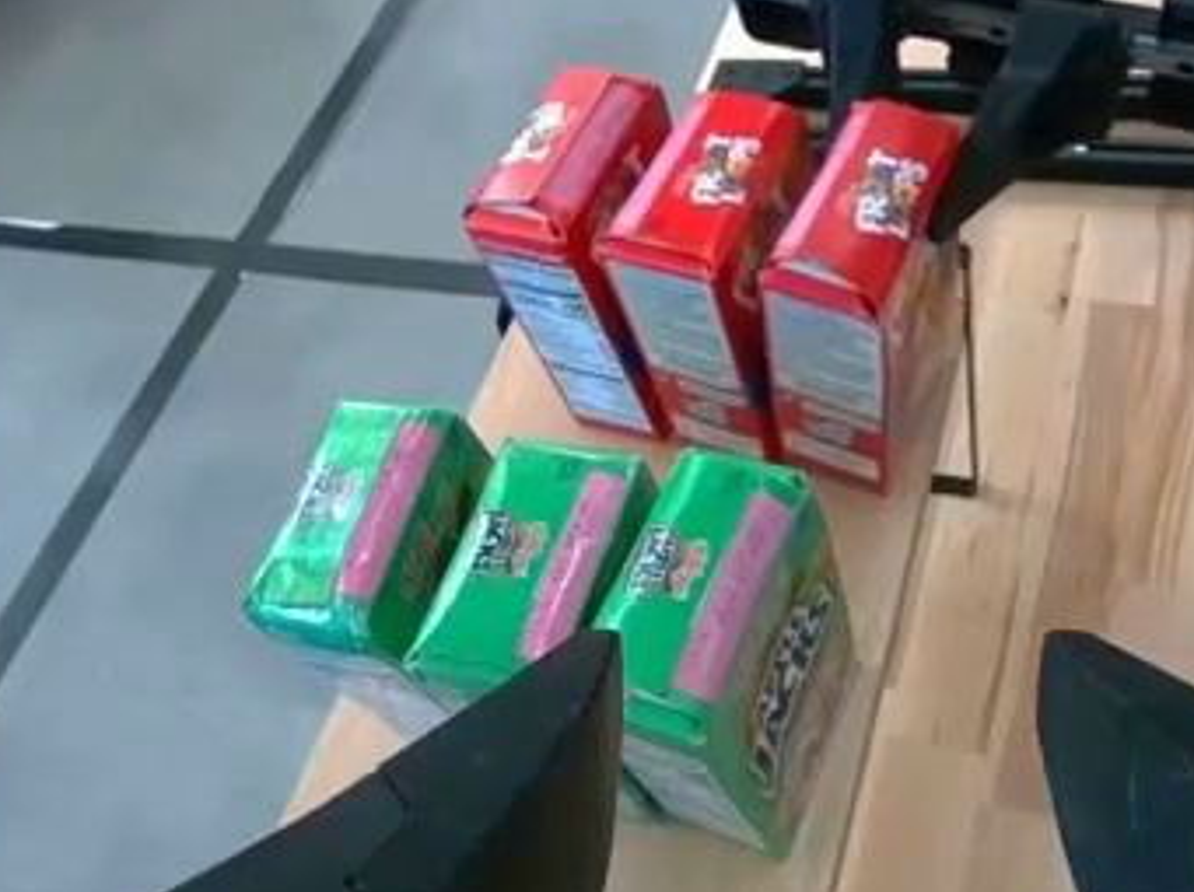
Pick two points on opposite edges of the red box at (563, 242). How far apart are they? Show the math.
Real size ≈ 12.0 cm
Endpoints: (562, 396), (566, 70)
Size in the image = √((566 − 562)² + (396 − 70)²) = 326 px
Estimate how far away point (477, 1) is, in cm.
242.5
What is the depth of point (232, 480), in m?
1.84
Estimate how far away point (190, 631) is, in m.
1.69
